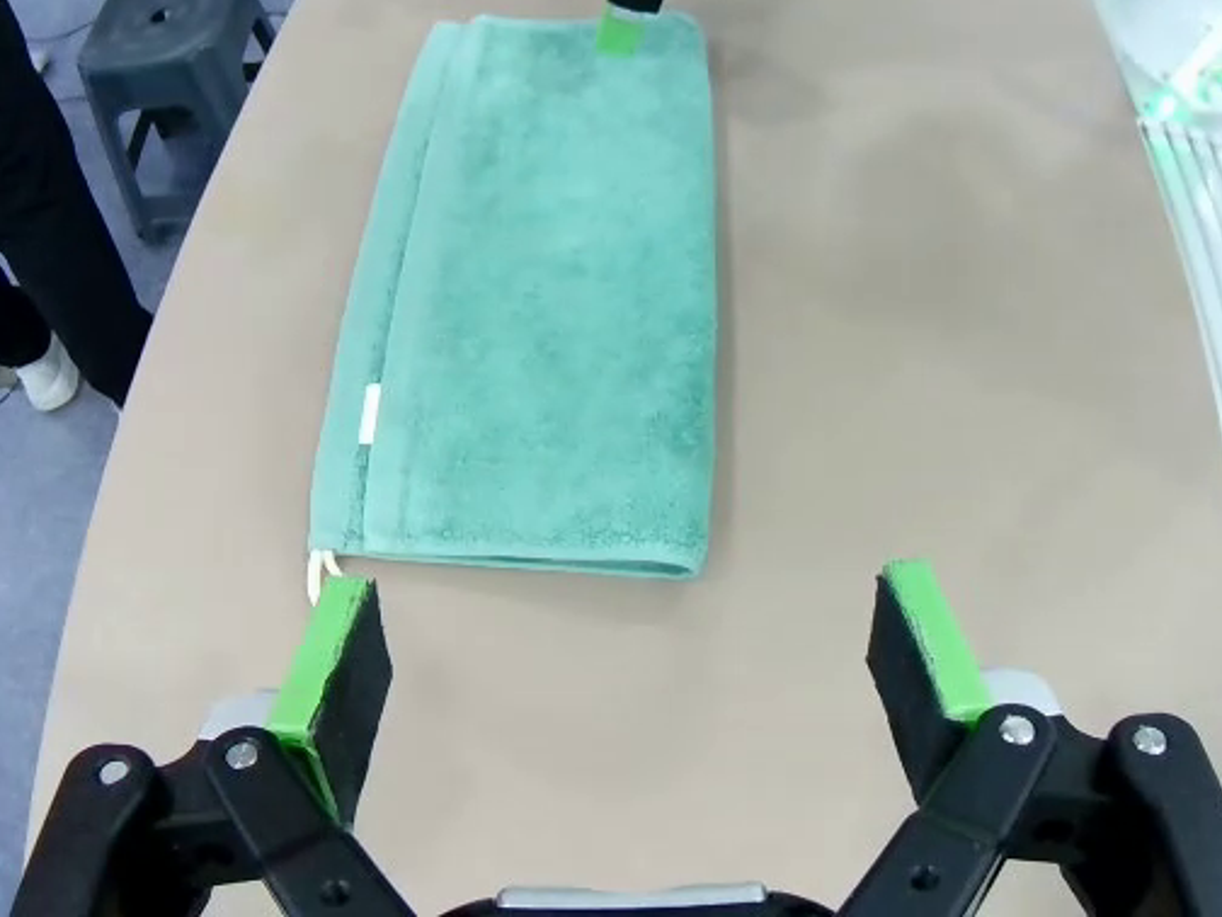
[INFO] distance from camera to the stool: 1201 mm.
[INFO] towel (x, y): (546, 299)
